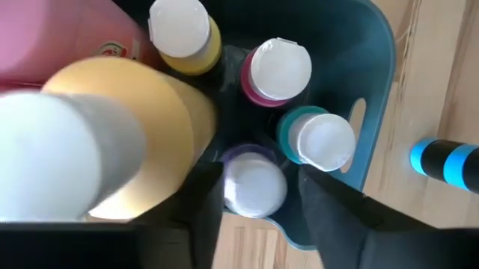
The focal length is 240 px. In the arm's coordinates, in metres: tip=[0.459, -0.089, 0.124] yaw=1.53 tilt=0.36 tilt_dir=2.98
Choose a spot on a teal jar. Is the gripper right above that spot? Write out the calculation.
Teal jar: pixel (322, 142)
Spot straight below the gripper: (263, 178)
Error right in the image ≈ 0.027 m
Error up in the image ≈ 0.016 m
Image right, in the arm's axes = (cos(yaw), sin(yaw)) = (cos(1.53), sin(1.53)) = (0.041, 0.999)
Image up, in the arm's axes = (-sin(yaw), cos(yaw)) = (-0.999, 0.041)
Move = error right × image right + error up × image up = 0.027 × (0.041, 0.999) + 0.016 × (-0.999, 0.041) = (-0.015, 0.028) m
Target = tip + move = (0.459, -0.089) + (-0.015, 0.028) = (0.444, -0.061) m
Distance to move = √((-0.015)² + 0.028²) = 0.032 m
Lined up (within 0.02 m)? 0.032 ≥ 0.02, so no
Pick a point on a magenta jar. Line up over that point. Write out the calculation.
Magenta jar: pixel (278, 69)
Spot straight below the gripper: (263, 178)
Error right in the image ≈ 0.006 m
Error up in the image ≈ 0.048 m
Image right, in the arm's axes = (cos(yaw), sin(yaw)) = (cos(1.53), sin(1.53)) = (0.041, 0.999)
Image up, in the arm's axes = (-sin(yaw), cos(yaw)) = (-0.999, 0.041)
Move = error right × image right + error up × image up = 0.006 × (0.041, 0.999) + 0.048 × (-0.999, 0.041) = (-0.048, 0.008) m
Target = tip + move = (0.459, -0.089) + (-0.048, 0.008) = (0.411, -0.081) m
Distance to move = √((-0.048)² + 0.008²) = 0.049 m
Lined up already (within 0.02 m)? 0.049 ≥ 0.02, so no
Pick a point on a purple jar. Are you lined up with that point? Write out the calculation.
Purple jar: pixel (254, 183)
Spot straight below the gripper: (263, 178)
Error right in the image ≈ -0.004 m
Error up in the image ≈ -0.002 m
Image right, in the arm's axes = (cos(yaw), sin(yaw)) = (cos(1.53), sin(1.53)) = (0.041, 0.999)
Image up, in the arm's axes = (-sin(yaw), cos(yaw)) = (-0.999, 0.041)
Move = error right × image right + error up × image up = -0.004 × (0.041, 0.999) + (-0.002) × (-0.999, 0.041) = (0.002, -0.004) m
Target = tip + move = (0.459, -0.089) + (0.002, -0.004) = (0.461, -0.093) m
Distance to move = √(0.002² + (-0.004)²) = 0.004 m
Lined up (within 0.02 m)? 0.004 < 0.02, so yes
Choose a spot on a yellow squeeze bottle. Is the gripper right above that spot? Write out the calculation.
Yellow squeeze bottle: pixel (112, 128)
Spot straight below the gripper: (263, 178)
Error right in the image ≈ -0.040 m
Error up in the image ≈ 0.020 m
Image right, in the arm's axes = (cos(yaw), sin(yaw)) = (cos(1.53), sin(1.53)) = (0.041, 0.999)
Image up, in the arm's axes = (-sin(yaw), cos(yaw)) = (-0.999, 0.041)
Move = error right × image right + error up × image up = -0.040 × (0.041, 0.999) + 0.020 × (-0.999, 0.041) = (-0.022, -0.039) m
Target = tip + move = (0.459, -0.089) + (-0.022, -0.039) = (0.437, -0.128) m
Distance to move = √((-0.022)² + (-0.039)²) = 0.045 m
Lined up (within 0.02 m)? 0.045 ≥ 0.02, so no
